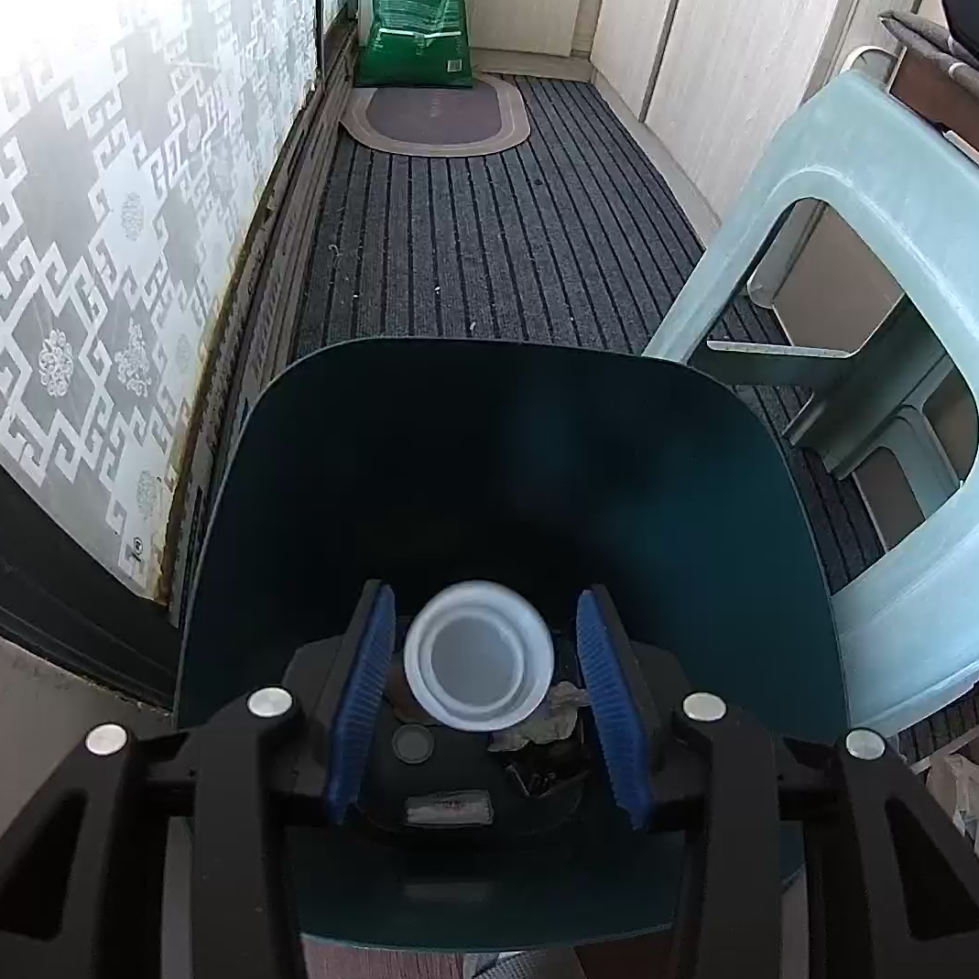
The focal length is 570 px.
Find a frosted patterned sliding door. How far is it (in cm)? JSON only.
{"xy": [58, 215], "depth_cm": 17.6}
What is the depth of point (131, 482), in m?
0.271
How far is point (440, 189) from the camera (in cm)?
81.5
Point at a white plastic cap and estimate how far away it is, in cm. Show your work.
Position in the image: (479, 655)
Opposite edges: (403, 656), (554, 656)
Size in pixels = 554 - 403 = 151 px
Real size: about 3.3 cm
Distance = focal length * real size / size in pixels = 570 * 3.3 / 151 = 12.5 cm
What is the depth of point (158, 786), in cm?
6.2
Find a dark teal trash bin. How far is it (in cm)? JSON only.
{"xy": [488, 472], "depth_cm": 30.5}
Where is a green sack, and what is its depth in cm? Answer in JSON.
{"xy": [424, 5], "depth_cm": 93.0}
